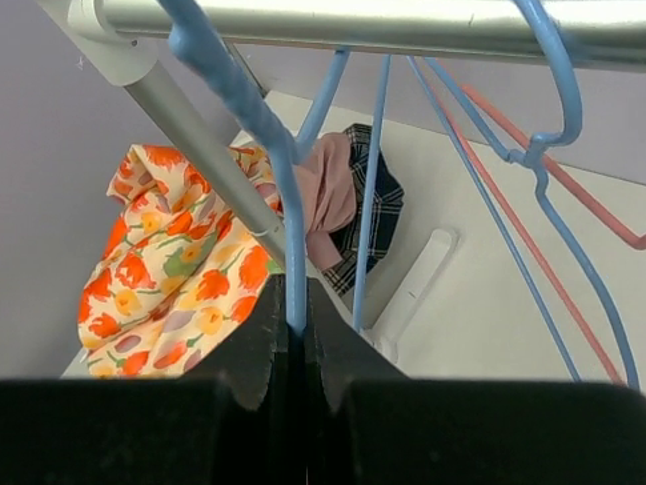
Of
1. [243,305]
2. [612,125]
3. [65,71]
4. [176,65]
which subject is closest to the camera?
[243,305]

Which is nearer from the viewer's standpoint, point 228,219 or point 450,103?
point 228,219

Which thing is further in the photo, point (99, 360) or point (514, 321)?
point (514, 321)

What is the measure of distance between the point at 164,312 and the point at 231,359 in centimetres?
48.0

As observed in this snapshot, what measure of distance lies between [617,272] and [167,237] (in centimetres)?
49.2

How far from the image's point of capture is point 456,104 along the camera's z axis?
68.4 cm

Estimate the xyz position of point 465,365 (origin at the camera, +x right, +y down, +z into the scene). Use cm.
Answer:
(16.2, 14.0, 60.7)

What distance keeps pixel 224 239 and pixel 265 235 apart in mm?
194

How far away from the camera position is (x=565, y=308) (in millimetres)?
600

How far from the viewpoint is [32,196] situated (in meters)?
0.708

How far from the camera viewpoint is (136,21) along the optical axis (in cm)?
17.1

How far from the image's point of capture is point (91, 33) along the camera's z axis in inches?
7.16

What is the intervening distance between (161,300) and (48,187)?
334 mm

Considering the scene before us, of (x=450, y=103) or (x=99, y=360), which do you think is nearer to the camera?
(x=99, y=360)

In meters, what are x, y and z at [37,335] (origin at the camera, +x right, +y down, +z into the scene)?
(-0.445, 0.144, 0.797)

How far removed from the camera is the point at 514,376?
585mm

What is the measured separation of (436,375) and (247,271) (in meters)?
0.261

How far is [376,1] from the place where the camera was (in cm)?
12.0

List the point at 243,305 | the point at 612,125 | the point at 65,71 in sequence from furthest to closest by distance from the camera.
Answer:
the point at 65,71 > the point at 612,125 > the point at 243,305

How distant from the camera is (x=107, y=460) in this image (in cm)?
3.1

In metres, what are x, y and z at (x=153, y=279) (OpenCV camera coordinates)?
(-0.164, 0.035, 0.501)

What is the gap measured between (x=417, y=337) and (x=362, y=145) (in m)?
0.248

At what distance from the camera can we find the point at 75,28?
181 mm
